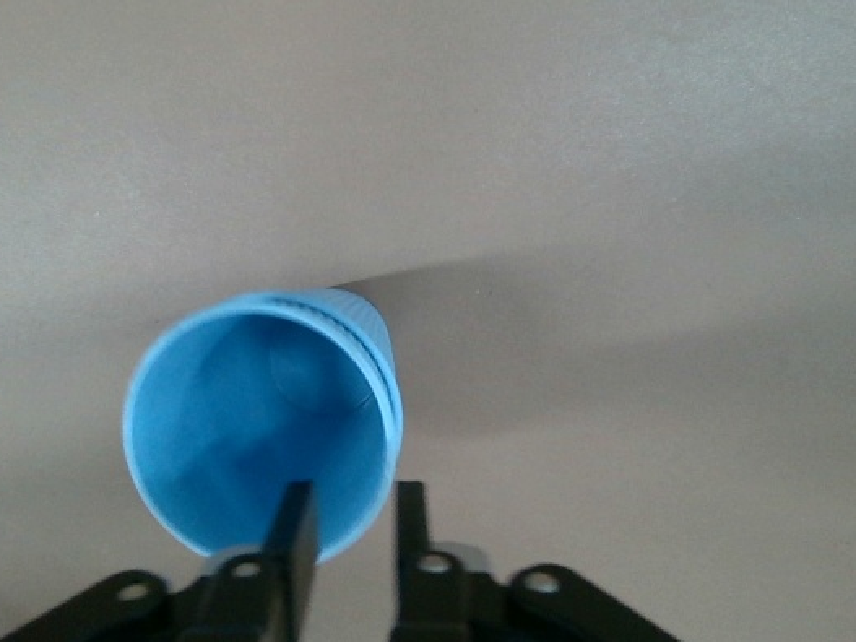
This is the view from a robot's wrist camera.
The side offset from the fingertips to the cup works out to 0.044 metres left.
Looking down the gripper's axis, the fingertips are behind the cup by 0.121 metres.
